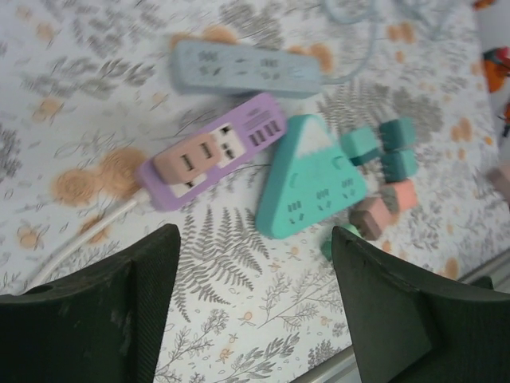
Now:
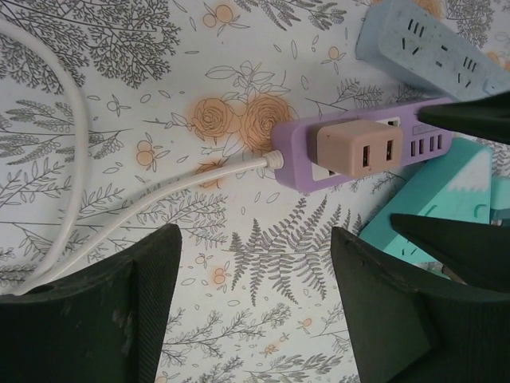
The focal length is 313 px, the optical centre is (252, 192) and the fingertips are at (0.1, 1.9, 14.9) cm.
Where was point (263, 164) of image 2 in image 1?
[134, 203]
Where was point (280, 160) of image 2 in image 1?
[146, 194]
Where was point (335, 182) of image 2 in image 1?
[198, 191]
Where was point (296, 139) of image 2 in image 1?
[145, 173]
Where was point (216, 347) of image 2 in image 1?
[171, 373]
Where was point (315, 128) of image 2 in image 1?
[154, 159]
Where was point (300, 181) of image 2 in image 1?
[166, 203]
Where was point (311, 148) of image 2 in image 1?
[160, 175]
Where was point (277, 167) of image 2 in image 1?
[147, 200]
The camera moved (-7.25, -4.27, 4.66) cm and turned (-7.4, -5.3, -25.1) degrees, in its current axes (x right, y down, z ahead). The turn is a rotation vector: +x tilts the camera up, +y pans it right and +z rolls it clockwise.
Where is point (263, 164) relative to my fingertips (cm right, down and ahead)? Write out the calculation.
Match in image 1: (134, 203)
Lens distortion: small
Corrected for the turn = (134, 203) rotated by (7.4, 5.3, 25.1) degrees = (179, 120)
Disparity in x = 179 - 263 = -84 px
Pixels from centre = 179 - 252 = -73 px
Depth = (focal length * move right - pixels from centre * move ahead) / disparity = (313 * (-7.25) - (-73) * 4.66) / (-84) = (-2269.25 - (-340.18)) / (-84) = -1929.07 / (-84) = 23.0 cm
Right of the camera = (x - centre x) * depth / focal length = (263 - 252) * 23.0 / 313 = 0.8 cm
Down from the camera = (y - centre y) * depth / focal length = (164 - 192) * 23.0 / 313 = -2.1 cm
From the fingertips = (right, down, depth) - fingertips = (0.8, -2.1, 23.0) - (0.1, 1.9, 14.9) = (0.7, -4.0, 8.1) cm
Is that point where the fingertips would close? no
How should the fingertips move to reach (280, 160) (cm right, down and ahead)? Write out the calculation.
Match in image 1: (146, 194)
Lens distortion: small
Corrected for the turn = (146, 194) rotated by (7.4, 5.3, 25.1) degrees = (193, 116)
Disparity in x = 193 - 280 = -87 px
Pixels from centre = 193 - 252 = -59 px
Depth = (focal length * move right - pixels from centre * move ahead) / disparity = (313 * (-7.25) - (-59) * 4.66) / (-87) = (-2269.25 - (-274.94)) / (-87) = -1994.31 / (-87) = 22.9 cm
Right of the camera = (x - centre x) * depth / focal length = (280 - 252) * 22.9 / 313 = 2.0 cm
Down from the camera = (y - centre y) * depth / focal length = (160 - 192) * 22.9 / 313 = -2.3 cm
From the fingertips = (right, down, depth) - fingertips = (2.0, -2.3, 22.9) - (0.1, 1.9, 14.9) = (1.9, -4.2, 8.0) cm
Is that point where the fingertips would close? no
